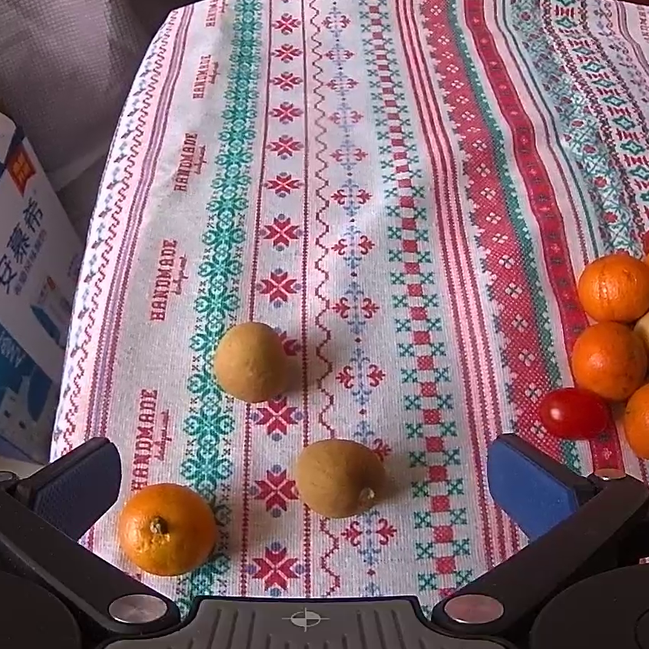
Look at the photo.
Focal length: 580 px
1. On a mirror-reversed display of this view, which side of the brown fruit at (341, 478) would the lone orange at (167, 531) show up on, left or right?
right
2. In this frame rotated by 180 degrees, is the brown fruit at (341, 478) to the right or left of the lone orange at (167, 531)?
left
